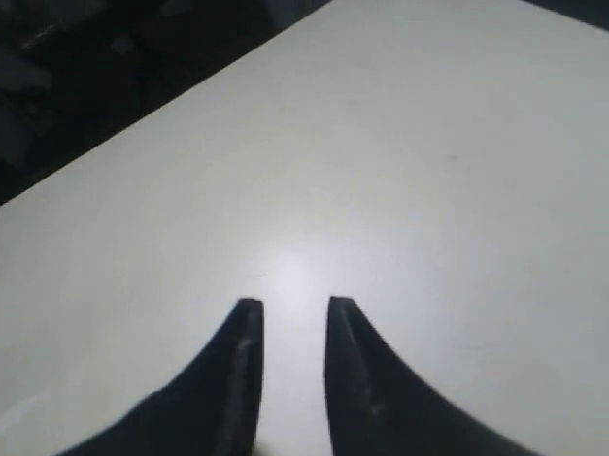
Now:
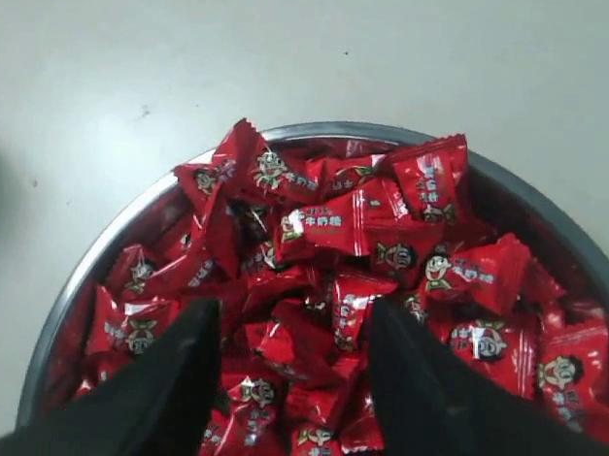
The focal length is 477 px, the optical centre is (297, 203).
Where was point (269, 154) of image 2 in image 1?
out of view
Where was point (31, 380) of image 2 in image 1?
out of view
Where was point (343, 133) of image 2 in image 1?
out of view
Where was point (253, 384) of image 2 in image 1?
out of view
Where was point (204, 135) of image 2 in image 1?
out of view
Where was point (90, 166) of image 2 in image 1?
out of view
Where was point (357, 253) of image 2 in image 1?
out of view
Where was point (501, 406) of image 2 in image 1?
on the gripper
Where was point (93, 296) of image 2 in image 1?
out of view
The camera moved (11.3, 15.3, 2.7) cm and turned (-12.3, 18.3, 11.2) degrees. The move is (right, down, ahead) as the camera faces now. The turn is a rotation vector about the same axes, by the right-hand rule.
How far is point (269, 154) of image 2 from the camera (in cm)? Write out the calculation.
In image 1: out of view, so can't triangulate
Depth ≈ 19.5 cm
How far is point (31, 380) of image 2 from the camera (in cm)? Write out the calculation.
In image 1: out of view, so can't triangulate
Depth ≈ 19.6 cm
